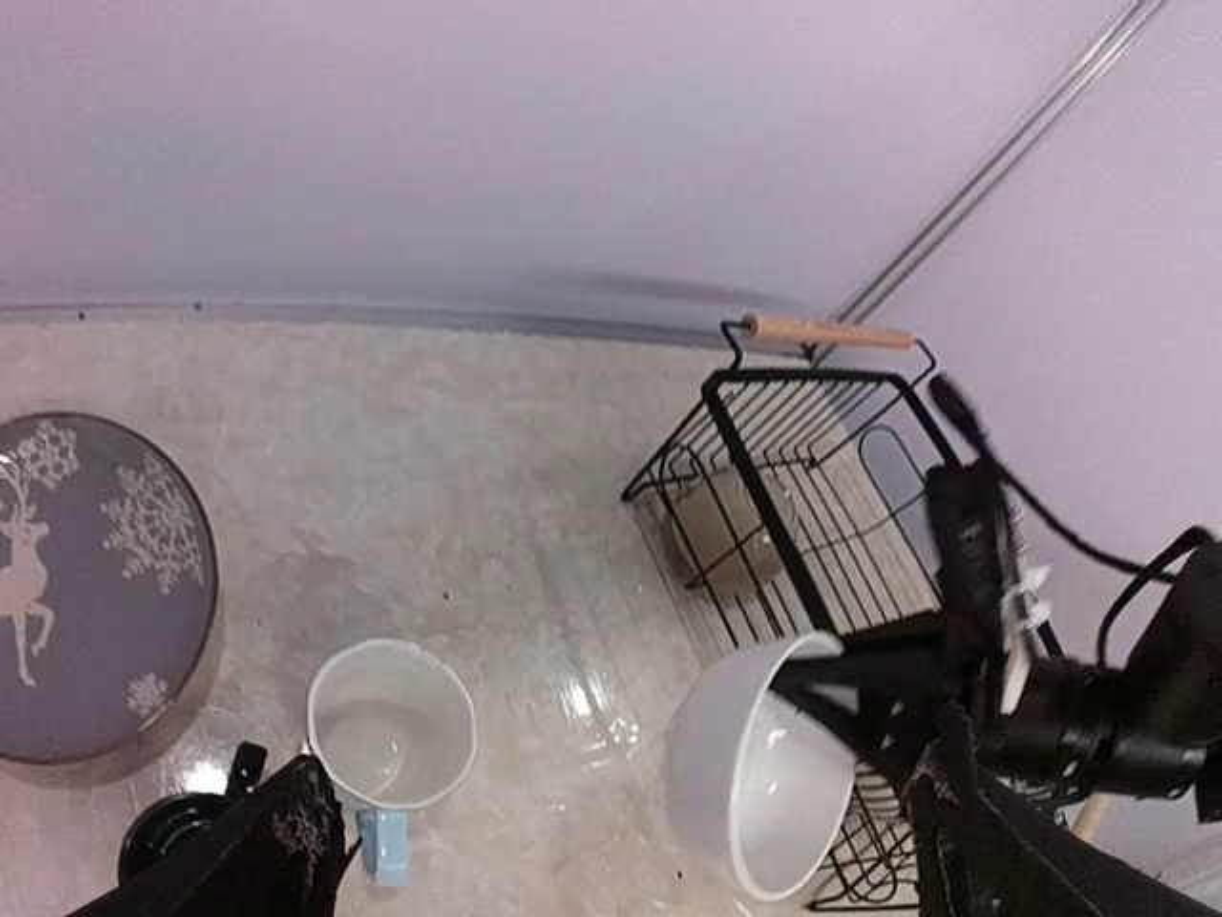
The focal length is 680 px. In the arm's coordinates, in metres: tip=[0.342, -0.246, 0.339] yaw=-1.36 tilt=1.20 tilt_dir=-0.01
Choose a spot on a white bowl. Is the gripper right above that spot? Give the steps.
White bowl: at (722, 768)
Going straight down, the gripper lands at: (368, 867)
Offset right in the image ≈ 0.100 m
Offset up in the image ≈ 0.036 m
Image right, in the arm's axes = (cos(yaw), sin(yaw)) = (cos(-1.36), sin(-1.36)) = (0.209, -0.978)
Image up, in the arm's axes = (-sin(yaw), cos(yaw)) = (0.978, 0.209)
Move = offset right * image right + offset up * image up = 0.100 * (0.209, -0.978) + 0.036 * (0.978, 0.209) = (0.056, -0.090) m
Goal = tip + move = (0.342, -0.246) + (0.056, -0.090) = (0.398, -0.336) m
Length of the move = sqrt(0.056^2 + (-0.090)^2) = 0.106 m
Lined up (within 0.02 m)? 0.106 >= 0.02, so no
